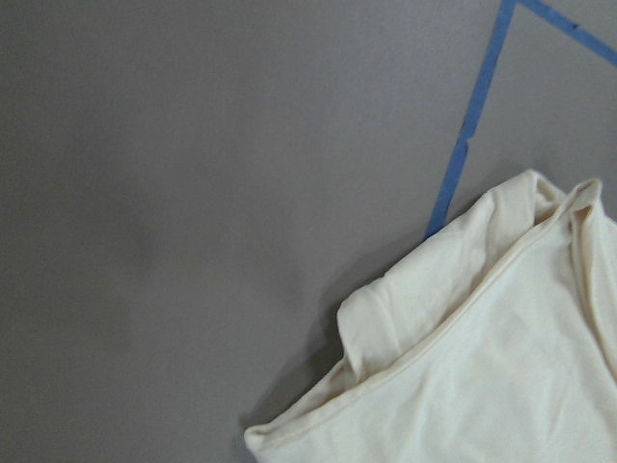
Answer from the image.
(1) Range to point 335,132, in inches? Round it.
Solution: Roughly 9 in.
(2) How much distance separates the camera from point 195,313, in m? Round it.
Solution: Roughly 0.21 m.
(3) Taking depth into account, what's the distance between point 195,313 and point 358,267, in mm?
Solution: Roughly 87 mm.
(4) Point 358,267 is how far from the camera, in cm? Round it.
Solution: Roughly 24 cm.
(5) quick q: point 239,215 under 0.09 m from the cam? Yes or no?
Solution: No.
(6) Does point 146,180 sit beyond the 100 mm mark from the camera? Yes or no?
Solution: Yes.
